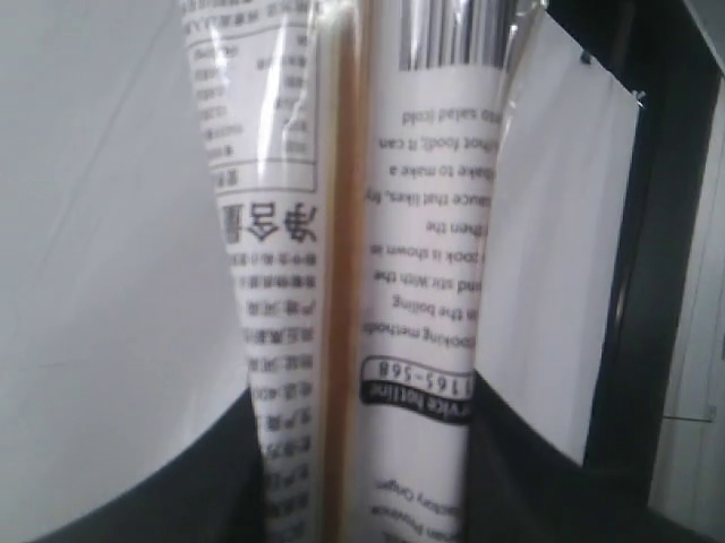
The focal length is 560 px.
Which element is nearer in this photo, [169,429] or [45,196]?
[45,196]

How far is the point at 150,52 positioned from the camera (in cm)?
38.6

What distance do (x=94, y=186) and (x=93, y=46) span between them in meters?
0.090

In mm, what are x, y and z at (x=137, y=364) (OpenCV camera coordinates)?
(-162, 86, 405)

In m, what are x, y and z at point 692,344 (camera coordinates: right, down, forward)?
(1.168, 0.348, 1.986)

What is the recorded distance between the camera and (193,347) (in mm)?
430

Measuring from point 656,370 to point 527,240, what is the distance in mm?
1515

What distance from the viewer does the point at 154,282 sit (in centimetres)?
41.1

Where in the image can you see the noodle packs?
(414, 283)

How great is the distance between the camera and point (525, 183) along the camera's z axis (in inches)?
27.65

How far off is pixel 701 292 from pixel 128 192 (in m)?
2.126

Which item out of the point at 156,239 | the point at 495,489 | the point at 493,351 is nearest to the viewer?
the point at 495,489

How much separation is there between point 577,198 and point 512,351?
24.1 centimetres

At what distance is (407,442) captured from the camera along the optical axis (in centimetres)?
8.0

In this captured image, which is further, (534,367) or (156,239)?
(534,367)

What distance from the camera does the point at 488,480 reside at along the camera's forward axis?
0.070m

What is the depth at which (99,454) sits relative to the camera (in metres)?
0.389

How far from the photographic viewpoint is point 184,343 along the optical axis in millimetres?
425
